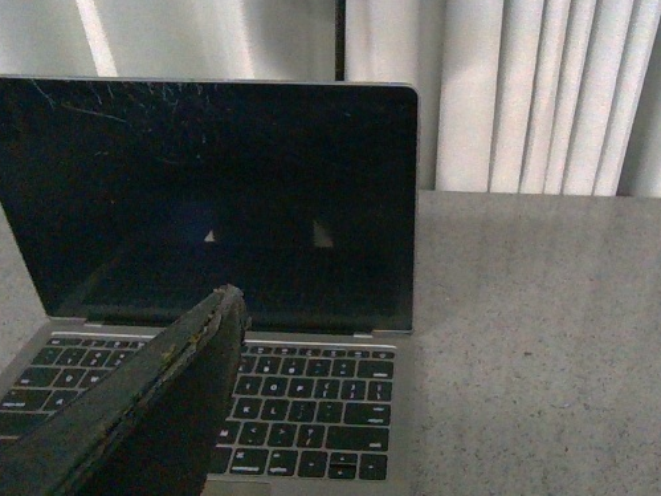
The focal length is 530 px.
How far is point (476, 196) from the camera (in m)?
0.63
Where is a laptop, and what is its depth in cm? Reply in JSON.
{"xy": [149, 194], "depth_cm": 37.0}
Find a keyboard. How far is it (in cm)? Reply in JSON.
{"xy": [311, 410], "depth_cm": 36.9}
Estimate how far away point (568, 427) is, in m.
0.36
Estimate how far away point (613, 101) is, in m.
0.57
